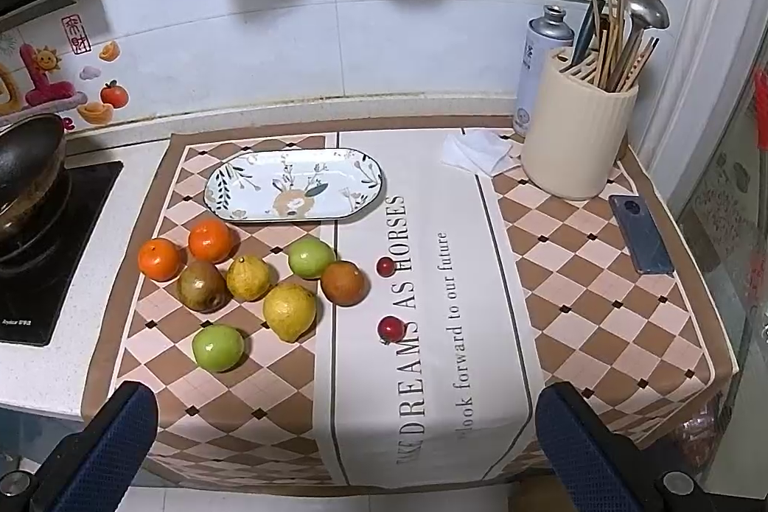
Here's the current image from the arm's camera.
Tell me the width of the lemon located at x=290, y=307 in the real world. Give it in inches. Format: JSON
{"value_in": 2.5}
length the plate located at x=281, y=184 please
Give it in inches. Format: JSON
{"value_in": 11.2}
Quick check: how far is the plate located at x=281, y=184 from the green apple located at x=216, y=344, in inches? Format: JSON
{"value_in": 12.2}
